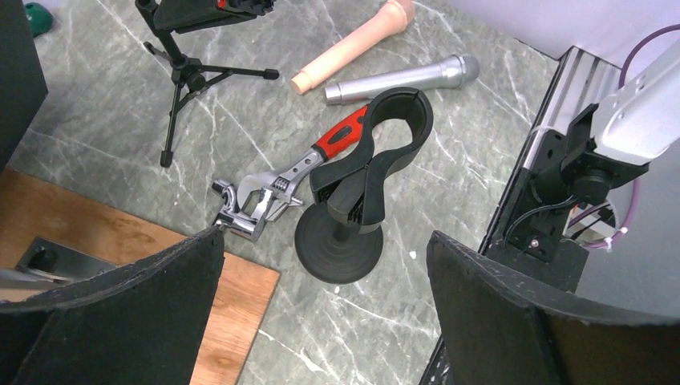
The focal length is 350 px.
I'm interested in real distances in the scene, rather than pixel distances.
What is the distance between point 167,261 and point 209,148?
388mm

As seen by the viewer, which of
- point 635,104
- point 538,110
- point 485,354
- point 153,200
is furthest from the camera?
point 538,110

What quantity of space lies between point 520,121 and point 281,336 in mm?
461

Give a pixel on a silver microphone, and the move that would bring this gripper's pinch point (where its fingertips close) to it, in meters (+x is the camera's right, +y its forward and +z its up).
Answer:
(401, 76), offset (0.096, 0.349, 0.188)

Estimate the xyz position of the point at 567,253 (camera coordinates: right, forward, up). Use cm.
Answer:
(30.4, 45.7, -7.8)

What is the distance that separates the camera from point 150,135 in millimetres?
458

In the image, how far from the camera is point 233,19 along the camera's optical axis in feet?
1.10

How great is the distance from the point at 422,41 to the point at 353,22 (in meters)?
0.12

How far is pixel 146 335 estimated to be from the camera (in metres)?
0.09

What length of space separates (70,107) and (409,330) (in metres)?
0.53

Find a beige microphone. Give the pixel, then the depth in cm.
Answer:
[353, 44], 51.1 cm

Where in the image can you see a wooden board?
[120,257]

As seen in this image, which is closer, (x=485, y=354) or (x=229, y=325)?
(x=485, y=354)

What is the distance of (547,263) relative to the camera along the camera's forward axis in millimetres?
448

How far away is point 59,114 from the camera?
45.5cm

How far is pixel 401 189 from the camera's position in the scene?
470mm

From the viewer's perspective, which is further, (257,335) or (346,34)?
(346,34)

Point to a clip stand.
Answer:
[370,156]

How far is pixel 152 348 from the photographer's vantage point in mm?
92

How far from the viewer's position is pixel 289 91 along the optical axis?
0.50 m

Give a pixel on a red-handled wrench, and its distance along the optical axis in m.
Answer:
(293, 175), 0.450 m

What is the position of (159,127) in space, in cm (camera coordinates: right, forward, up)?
(-24.3, 46.4, 9.1)
